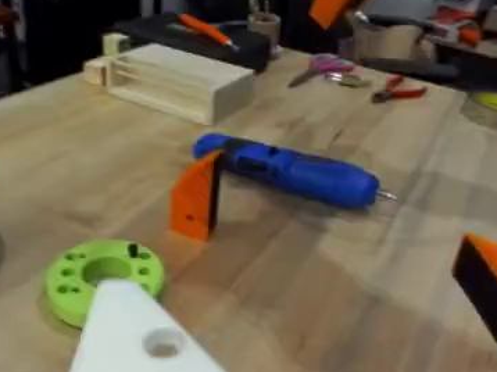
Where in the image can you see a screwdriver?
(x=289, y=174)
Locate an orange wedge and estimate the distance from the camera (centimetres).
(x=197, y=196), 44.3 centimetres
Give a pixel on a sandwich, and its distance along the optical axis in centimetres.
no sandwich visible
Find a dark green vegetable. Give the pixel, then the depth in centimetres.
not found
